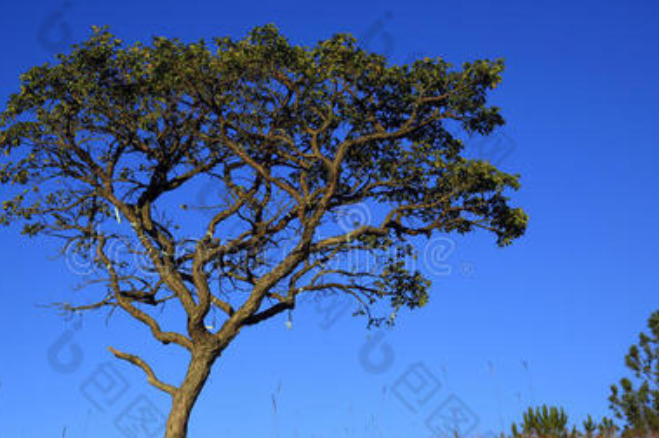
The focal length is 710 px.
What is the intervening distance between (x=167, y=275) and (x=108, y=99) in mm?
4371

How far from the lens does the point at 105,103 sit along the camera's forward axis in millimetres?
16466

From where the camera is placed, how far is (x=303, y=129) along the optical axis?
16612mm

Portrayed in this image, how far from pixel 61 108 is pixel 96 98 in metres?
0.83

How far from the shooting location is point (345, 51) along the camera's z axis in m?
15.5

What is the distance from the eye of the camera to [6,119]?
1649 cm

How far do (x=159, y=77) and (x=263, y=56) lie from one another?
253 centimetres

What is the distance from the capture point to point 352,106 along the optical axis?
54.1ft

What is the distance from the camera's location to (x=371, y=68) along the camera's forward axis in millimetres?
16005

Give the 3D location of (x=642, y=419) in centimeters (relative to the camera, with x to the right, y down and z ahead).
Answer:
(709, 458, 1682)

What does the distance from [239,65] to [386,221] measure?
5.06m

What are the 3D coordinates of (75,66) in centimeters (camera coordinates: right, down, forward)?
(-587, -352, 1614)

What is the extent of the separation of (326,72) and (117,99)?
16.4ft

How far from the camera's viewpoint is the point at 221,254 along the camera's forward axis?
17.3 meters

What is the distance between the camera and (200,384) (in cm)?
1552

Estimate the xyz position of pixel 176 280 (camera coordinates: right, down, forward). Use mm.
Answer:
(-3585, 1436, 16411)

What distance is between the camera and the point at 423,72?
16451 millimetres

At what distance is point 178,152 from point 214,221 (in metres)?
1.94
